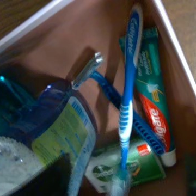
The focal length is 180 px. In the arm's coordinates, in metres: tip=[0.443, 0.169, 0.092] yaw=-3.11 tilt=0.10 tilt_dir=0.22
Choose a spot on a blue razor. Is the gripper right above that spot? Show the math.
Blue razor: at (108, 94)
Spot straight below the gripper: (129, 110)
Offset right in the picture ≈ -0.024 m
Offset up in the picture ≈ -0.002 m
Picture right, in the arm's axes = (cos(yaw), sin(yaw)) = (cos(-3.11), sin(-3.11)) = (-1.000, -0.032)
Picture up, in the arm's axes = (-sin(yaw), cos(yaw)) = (0.032, -1.000)
Move = offset right × picture right + offset up × picture up = -0.024 × (-1.000, -0.032) + (-0.002) × (0.032, -1.000) = (0.024, 0.003) m
Goal = tip + move = (0.443, 0.169) + (0.024, 0.003) = (0.467, 0.172) m
Length of the move = √(0.024² + 0.003²) = 0.024 m
Lined up (within 0.02 m)? 0.024 ≥ 0.02, so no
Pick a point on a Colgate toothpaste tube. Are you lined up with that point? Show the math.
Colgate toothpaste tube: at (152, 106)
Spot straight below the gripper: (129, 110)
Offset right in the picture ≈ 0.021 m
Offset up in the picture ≈ -0.009 m (as if seen from straight overhead; perspective puts the point's pixel above the landing spot)
Picture right, in the arm's axes = (cos(yaw), sin(yaw)) = (cos(-3.11), sin(-3.11)) = (-1.000, -0.032)
Picture up, in the arm's axes = (-sin(yaw), cos(yaw)) = (0.032, -1.000)
Move = offset right × picture right + offset up × picture up = 0.021 × (-1.000, -0.032) + (-0.009) × (0.032, -1.000) = (-0.021, 0.008) m
Goal = tip + move = (0.443, 0.169) + (-0.021, 0.008) = (0.422, 0.177) m
Length of the move = √((-0.021)² + 0.008²) = 0.022 m
Lined up (within 0.02 m)? 0.022 ≥ 0.02, so no
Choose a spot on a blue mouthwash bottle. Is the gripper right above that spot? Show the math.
Blue mouthwash bottle: at (61, 125)
Spot straight below the gripper: (129, 110)
Offset right in the picture ≈ -0.051 m
Offset up in the picture ≈ -0.006 m
Picture right, in the arm's axes = (cos(yaw), sin(yaw)) = (cos(-3.11), sin(-3.11)) = (-1.000, -0.032)
Picture up, in the arm's axes = (-sin(yaw), cos(yaw)) = (0.032, -1.000)
Move = offset right × picture right + offset up × picture up = -0.051 × (-1.000, -0.032) + (-0.006) × (0.032, -1.000) = (0.051, 0.008) m
Goal = tip + move = (0.443, 0.169) + (0.051, 0.008) = (0.494, 0.177) m
Length of the move = √(0.051² + 0.008²) = 0.052 m
Lined up (within 0.02 m)? 0.052 ≥ 0.02, so no
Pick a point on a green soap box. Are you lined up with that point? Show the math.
Green soap box: at (129, 167)
Spot straight below the gripper: (129, 110)
Offset right in the picture ≈ 0.001 m
Offset up in the picture ≈ -0.082 m
Picture right, in the arm's axes = (cos(yaw), sin(yaw)) = (cos(-3.11), sin(-3.11)) = (-1.000, -0.032)
Picture up, in the arm's axes = (-sin(yaw), cos(yaw)) = (0.032, -1.000)
Move = offset right × picture right + offset up × picture up = 0.001 × (-1.000, -0.032) + (-0.082) × (0.032, -1.000) = (-0.004, 0.082) m
Goal = tip + move = (0.443, 0.169) + (-0.004, 0.082) = (0.439, 0.251) m
Length of the move = √((-0.004)² + 0.082²) = 0.082 m
Lined up (within 0.02 m)? 0.082 ≥ 0.02, so no
